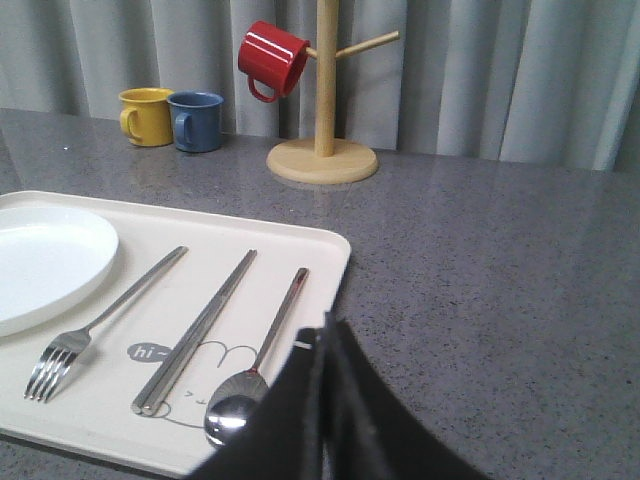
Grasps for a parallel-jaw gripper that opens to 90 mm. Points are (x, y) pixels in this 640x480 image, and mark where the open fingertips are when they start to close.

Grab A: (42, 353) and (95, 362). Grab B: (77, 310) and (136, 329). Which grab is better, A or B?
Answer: A

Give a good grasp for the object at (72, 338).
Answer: [[87, 317], [121, 326]]

